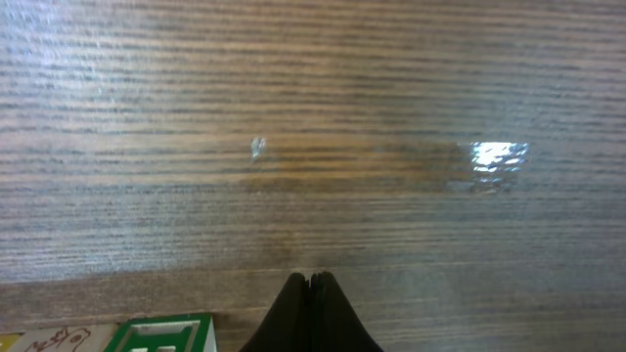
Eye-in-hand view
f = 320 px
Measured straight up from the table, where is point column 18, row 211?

0.000 m.

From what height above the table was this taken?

0.097 m.

